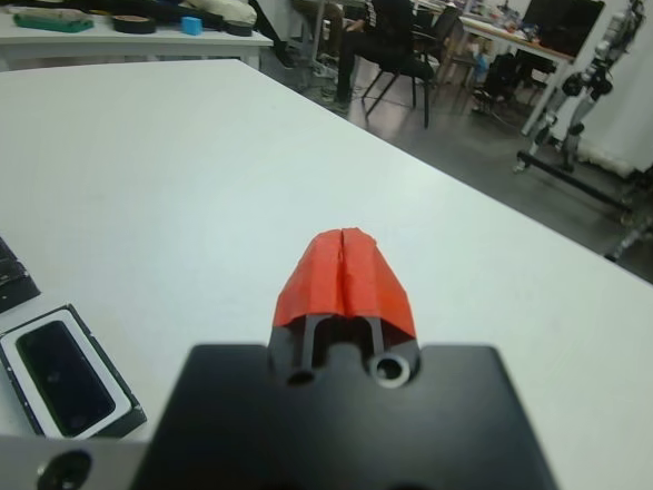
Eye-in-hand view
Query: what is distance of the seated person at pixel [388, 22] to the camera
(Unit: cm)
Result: 255.3 centimeters or so.
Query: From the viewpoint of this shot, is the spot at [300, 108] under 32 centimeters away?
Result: No
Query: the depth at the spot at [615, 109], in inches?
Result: The spot at [615, 109] sits about 96.5 inches away.
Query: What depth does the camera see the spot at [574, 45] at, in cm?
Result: 257.6 centimeters, roughly.
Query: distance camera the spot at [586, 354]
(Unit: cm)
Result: Looks like 31.2 centimeters.
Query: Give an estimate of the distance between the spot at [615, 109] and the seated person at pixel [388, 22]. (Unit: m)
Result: About 1.828 meters apart.
